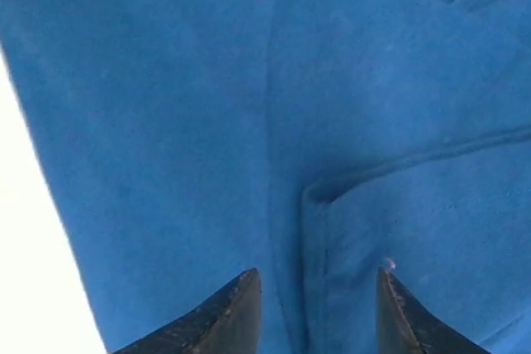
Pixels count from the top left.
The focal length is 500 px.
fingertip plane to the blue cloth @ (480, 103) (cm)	6.0
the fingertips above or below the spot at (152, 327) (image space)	above
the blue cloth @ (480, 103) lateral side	right
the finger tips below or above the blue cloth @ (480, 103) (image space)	below
